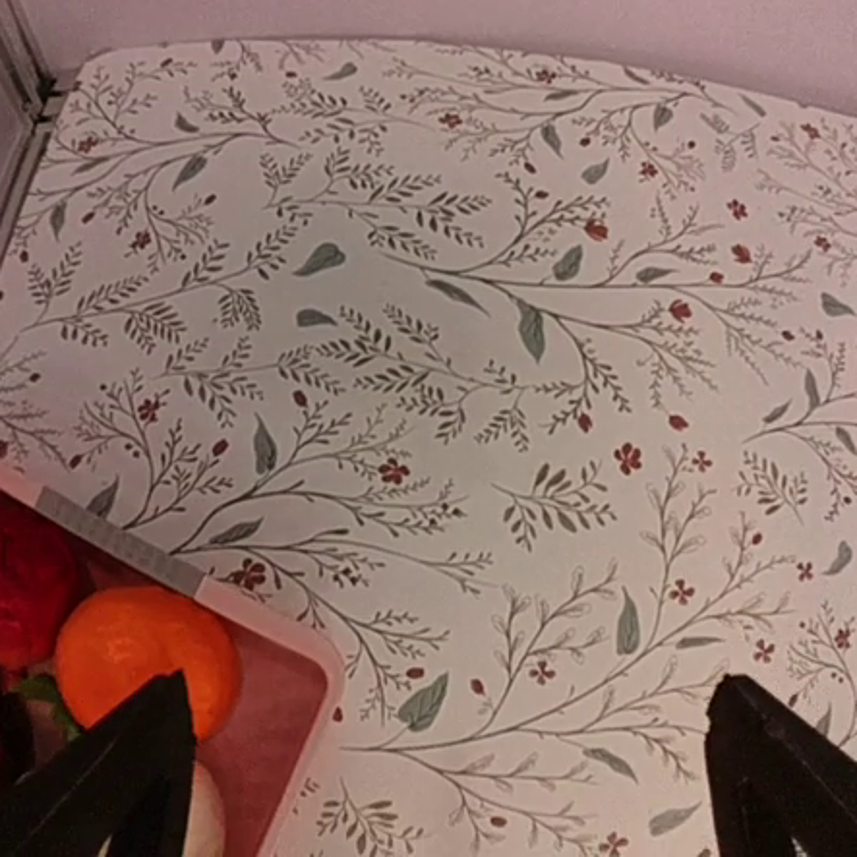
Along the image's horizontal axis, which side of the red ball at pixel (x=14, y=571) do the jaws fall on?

right

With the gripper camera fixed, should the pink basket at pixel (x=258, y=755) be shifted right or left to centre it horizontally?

right

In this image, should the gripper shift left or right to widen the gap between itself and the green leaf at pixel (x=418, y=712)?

right

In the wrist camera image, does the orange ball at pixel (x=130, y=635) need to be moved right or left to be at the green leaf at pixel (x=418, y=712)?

right

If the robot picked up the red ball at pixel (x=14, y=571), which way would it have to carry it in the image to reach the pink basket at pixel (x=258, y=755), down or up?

down

